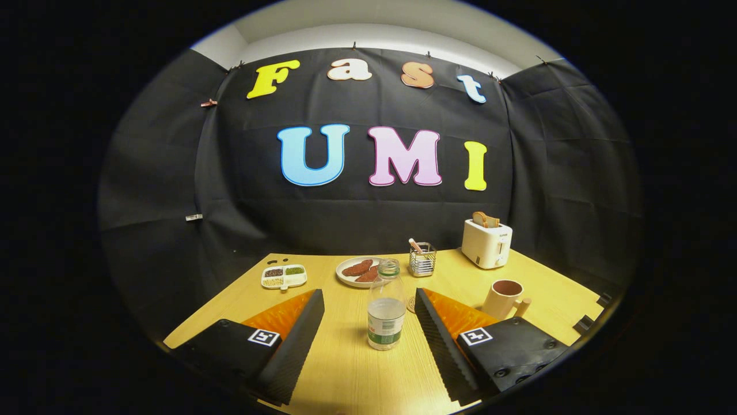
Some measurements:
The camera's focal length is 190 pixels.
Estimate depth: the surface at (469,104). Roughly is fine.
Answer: about 85cm
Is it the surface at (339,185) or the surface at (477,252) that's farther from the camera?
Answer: the surface at (339,185)
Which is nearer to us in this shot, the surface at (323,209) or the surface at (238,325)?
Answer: the surface at (238,325)
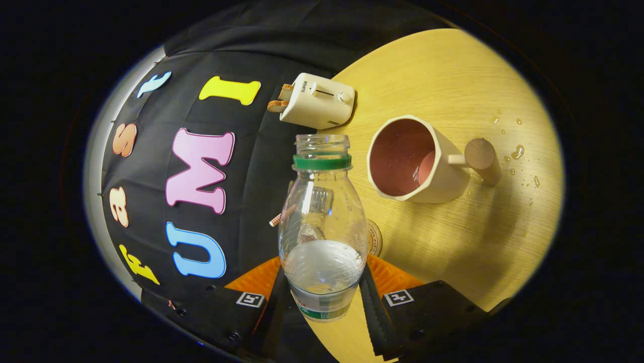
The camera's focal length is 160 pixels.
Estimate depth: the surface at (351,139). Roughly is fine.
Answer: about 41cm
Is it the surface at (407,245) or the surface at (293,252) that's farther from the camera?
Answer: the surface at (407,245)
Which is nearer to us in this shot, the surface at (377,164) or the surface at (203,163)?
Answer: the surface at (377,164)
